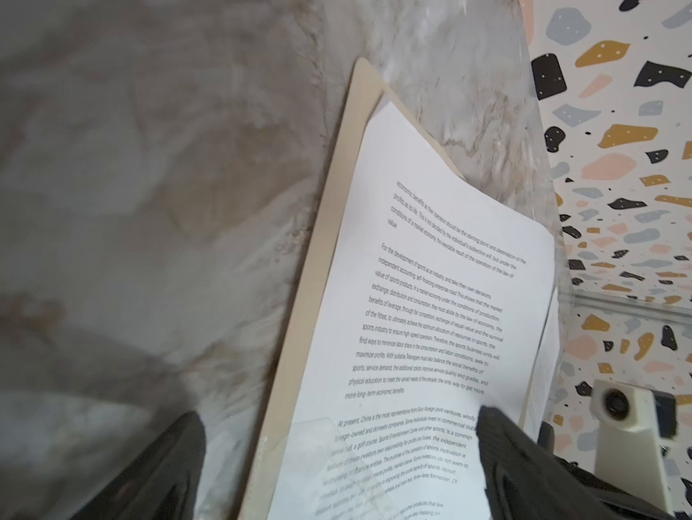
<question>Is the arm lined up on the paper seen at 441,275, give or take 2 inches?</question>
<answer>no</answer>
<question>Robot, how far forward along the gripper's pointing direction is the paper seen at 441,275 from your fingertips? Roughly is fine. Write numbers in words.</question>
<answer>five inches</answer>
